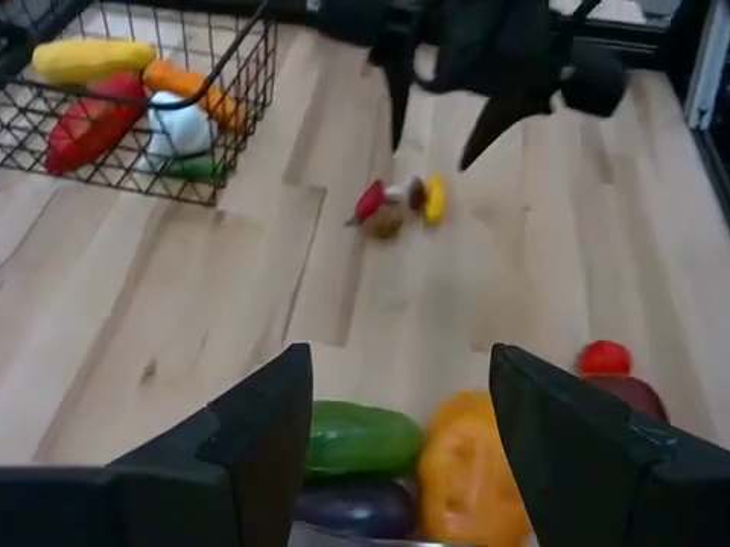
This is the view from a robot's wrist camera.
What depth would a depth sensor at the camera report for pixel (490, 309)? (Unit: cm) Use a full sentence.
The camera depth at pixel (490, 309) is 38 cm.
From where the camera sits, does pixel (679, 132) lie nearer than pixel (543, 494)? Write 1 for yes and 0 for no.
0
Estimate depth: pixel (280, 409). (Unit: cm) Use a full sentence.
From where the picture was taken, pixel (280, 409) is about 8 cm away.
